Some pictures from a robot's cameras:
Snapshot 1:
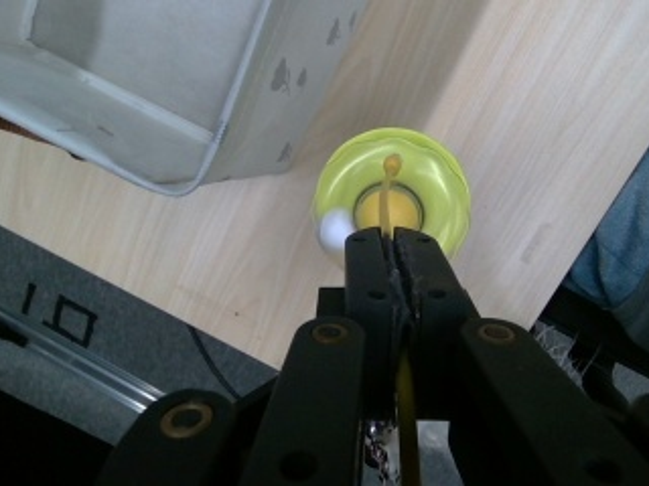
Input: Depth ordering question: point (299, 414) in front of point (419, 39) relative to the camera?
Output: yes
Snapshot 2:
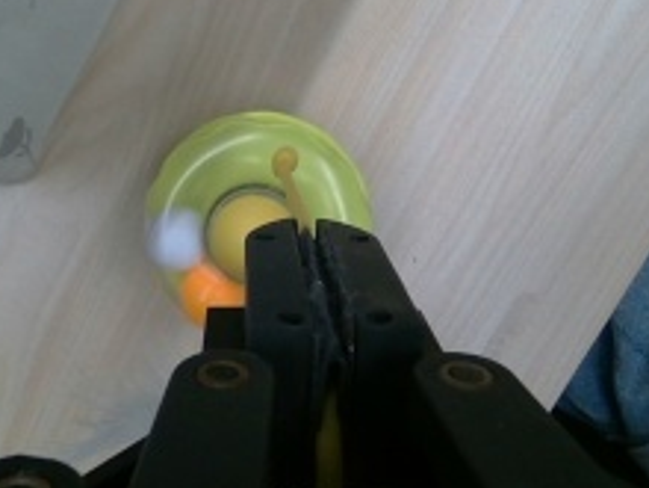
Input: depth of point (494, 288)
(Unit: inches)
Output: 11.9 in
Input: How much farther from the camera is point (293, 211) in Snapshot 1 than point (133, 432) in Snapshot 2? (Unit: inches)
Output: 4.3 in
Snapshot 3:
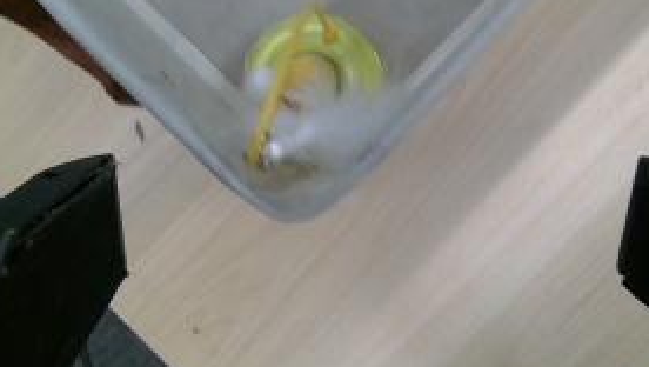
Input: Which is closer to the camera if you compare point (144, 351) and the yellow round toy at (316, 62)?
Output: the yellow round toy at (316, 62)
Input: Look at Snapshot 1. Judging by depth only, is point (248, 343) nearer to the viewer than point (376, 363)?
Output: no
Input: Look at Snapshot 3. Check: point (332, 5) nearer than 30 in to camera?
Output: yes
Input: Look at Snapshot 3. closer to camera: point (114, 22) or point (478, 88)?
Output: point (114, 22)
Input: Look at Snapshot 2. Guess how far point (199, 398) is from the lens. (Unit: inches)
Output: 2.7 in
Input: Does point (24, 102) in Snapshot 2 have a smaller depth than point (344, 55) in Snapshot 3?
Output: yes
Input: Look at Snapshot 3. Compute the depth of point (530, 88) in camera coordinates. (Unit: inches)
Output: 13.8 in
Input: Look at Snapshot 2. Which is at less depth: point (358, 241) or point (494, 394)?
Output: point (494, 394)
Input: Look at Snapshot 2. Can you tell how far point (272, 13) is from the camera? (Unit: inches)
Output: 10.9 in
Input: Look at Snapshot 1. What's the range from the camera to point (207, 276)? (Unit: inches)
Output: 17.2 in
